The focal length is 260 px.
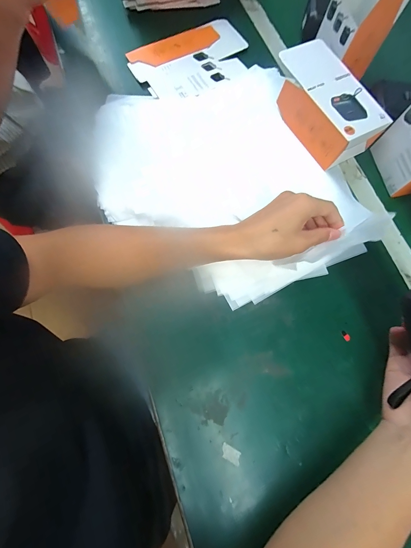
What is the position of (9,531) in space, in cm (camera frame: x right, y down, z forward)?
(-12.4, 16.3, 16.3)

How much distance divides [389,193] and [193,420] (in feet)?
1.55

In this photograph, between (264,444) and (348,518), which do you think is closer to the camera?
(348,518)

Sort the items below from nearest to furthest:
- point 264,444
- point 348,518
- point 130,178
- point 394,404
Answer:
point 348,518, point 394,404, point 264,444, point 130,178

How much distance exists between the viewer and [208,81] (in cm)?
48.2

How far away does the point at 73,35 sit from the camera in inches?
19.04

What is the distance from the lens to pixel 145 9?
21.11 inches

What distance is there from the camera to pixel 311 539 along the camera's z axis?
0.799ft

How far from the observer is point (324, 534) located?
24.1cm

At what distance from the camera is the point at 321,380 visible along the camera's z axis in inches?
13.20

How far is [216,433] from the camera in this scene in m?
0.31

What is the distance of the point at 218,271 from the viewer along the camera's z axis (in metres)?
0.37

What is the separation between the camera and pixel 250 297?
14.44 inches

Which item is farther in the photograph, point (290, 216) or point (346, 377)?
point (346, 377)

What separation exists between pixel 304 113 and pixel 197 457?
51.5 centimetres

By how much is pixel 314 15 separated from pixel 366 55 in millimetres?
146

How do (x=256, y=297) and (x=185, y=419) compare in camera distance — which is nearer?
(x=185, y=419)

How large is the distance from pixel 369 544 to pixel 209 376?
20.6 centimetres

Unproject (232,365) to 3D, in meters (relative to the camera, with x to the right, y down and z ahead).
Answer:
(0.035, 0.122, 0.343)

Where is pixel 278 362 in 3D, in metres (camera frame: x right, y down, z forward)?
(0.097, 0.117, 0.342)

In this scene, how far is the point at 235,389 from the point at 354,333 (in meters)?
0.18

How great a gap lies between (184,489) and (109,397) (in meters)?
0.15

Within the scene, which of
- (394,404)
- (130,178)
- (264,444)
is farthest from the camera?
(130,178)
